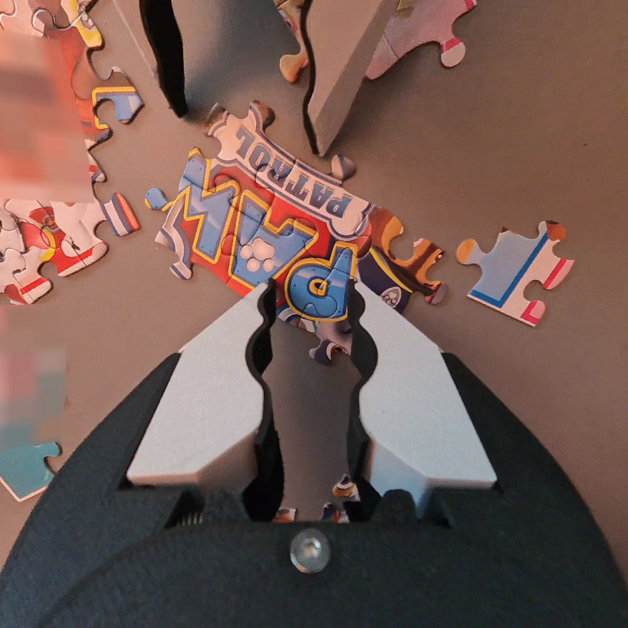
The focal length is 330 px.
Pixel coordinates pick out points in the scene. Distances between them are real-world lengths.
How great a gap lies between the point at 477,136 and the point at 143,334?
6.95 inches

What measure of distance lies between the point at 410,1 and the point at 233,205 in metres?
0.10

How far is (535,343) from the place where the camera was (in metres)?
0.16

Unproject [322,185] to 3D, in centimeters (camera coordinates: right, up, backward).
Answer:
(0.3, 5.6, -14.6)

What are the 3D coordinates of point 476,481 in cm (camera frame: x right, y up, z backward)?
(3.0, -3.2, -6.2)

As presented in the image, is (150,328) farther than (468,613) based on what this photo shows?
Yes

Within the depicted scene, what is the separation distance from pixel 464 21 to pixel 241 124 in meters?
0.10

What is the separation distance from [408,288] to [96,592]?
142 mm

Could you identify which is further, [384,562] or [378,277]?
[378,277]

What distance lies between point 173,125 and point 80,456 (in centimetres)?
13.4

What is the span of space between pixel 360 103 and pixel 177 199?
0.291ft

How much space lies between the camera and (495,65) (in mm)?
134

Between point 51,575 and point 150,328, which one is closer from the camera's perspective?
point 51,575

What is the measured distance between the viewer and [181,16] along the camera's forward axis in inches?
5.26

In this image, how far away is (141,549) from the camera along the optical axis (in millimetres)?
49

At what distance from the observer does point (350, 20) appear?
8.8cm

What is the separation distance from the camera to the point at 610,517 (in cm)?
17.8

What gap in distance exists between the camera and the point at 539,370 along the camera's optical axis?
162 mm

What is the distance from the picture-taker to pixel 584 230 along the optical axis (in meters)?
0.15

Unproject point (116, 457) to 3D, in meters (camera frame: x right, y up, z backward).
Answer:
(-0.040, -0.029, -0.065)

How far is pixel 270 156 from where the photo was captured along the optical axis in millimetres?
144
